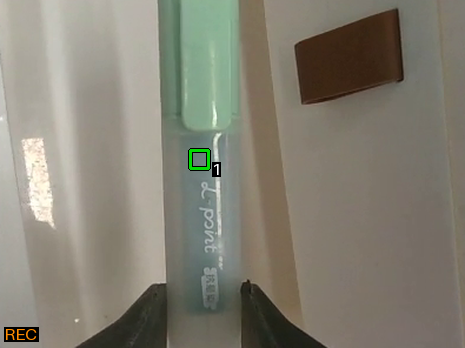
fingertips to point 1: 4 centimetres
